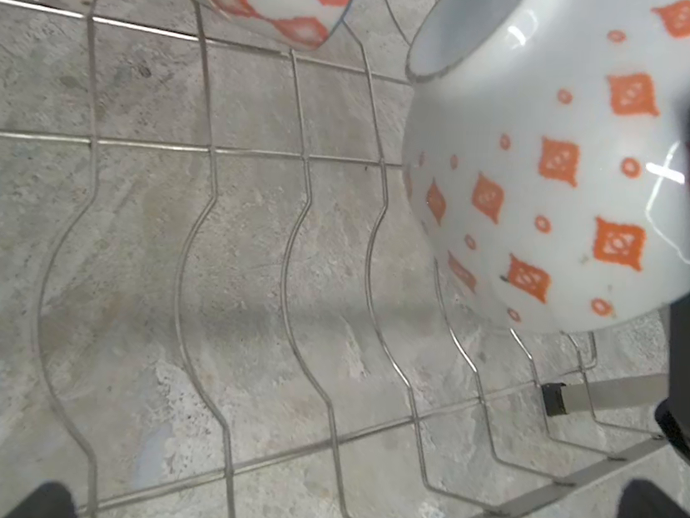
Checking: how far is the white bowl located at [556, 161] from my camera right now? 11.7 cm
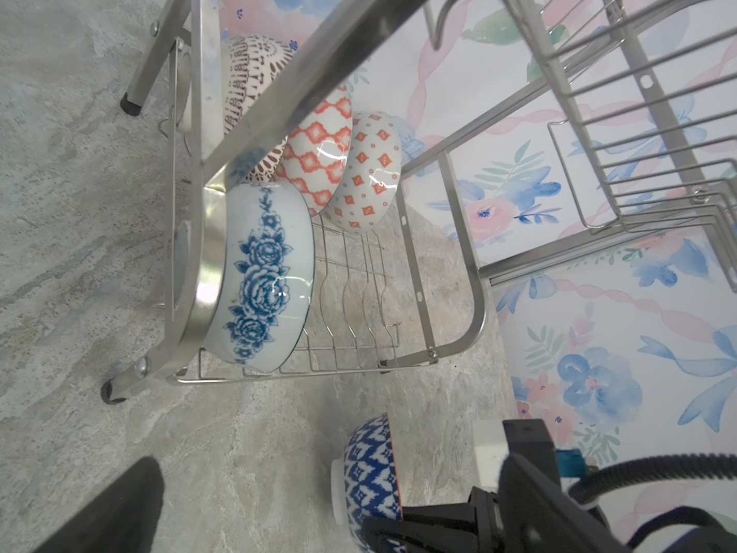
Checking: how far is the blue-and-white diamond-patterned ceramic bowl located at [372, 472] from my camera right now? 27.5 cm
